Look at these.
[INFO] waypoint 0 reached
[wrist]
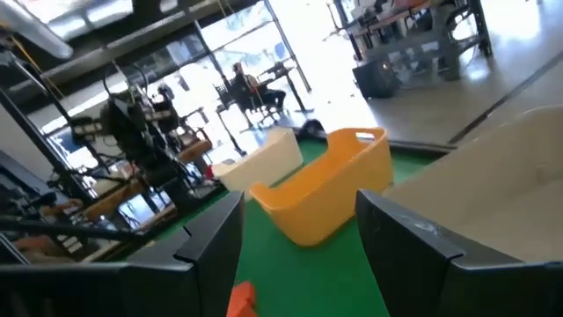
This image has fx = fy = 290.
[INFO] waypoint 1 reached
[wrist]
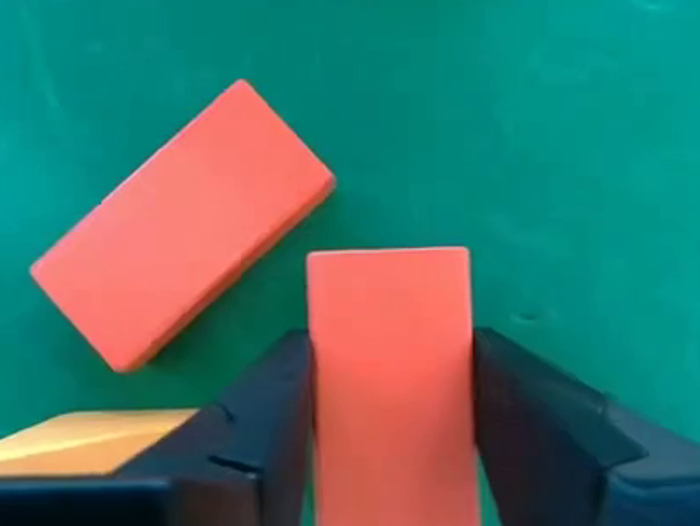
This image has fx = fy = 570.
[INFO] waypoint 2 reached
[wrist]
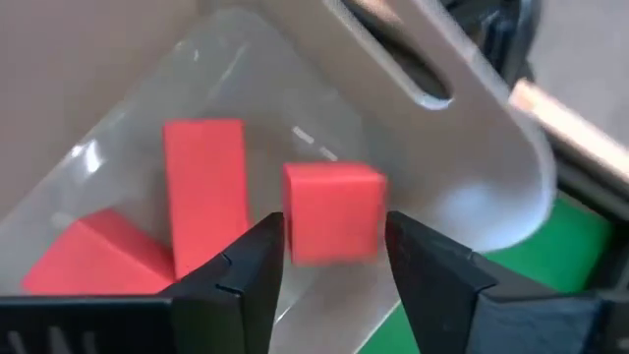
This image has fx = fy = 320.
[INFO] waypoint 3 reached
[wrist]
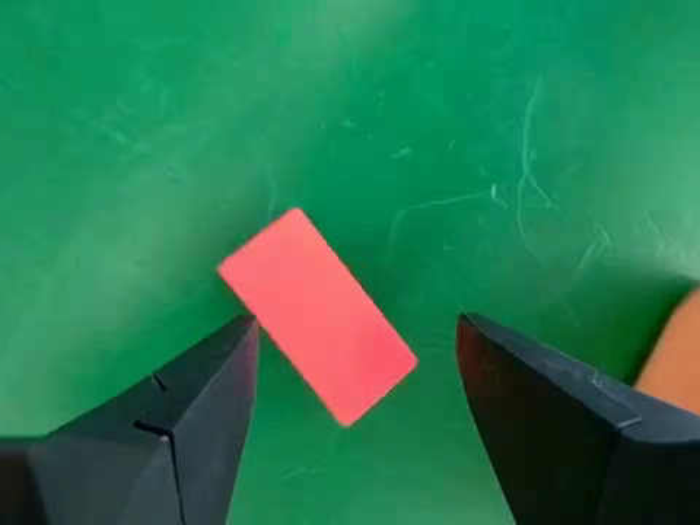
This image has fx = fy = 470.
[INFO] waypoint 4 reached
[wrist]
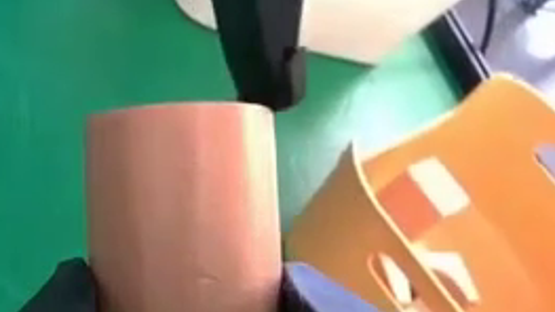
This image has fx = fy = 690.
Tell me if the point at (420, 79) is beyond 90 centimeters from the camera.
No
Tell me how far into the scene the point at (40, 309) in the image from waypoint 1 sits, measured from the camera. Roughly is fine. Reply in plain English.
Depth: 13 centimeters.
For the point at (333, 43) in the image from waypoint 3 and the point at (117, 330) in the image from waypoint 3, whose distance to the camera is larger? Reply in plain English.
The point at (333, 43) in the image from waypoint 3, by depth.
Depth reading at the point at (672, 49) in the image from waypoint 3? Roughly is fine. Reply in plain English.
Roughly 20 centimeters.
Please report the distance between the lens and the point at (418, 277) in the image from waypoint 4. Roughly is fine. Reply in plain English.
Estimated at 29 centimeters.
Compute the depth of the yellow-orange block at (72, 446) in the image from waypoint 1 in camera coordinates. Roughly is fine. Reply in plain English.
10 centimeters or so.
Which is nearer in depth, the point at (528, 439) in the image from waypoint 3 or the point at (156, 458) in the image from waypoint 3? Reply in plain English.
That would be the point at (156, 458) in the image from waypoint 3.
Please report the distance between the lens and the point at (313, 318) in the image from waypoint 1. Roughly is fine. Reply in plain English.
I'd estimate 10 centimeters.
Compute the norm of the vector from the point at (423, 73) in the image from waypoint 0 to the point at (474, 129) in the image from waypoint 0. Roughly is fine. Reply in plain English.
I get 160 centimeters.
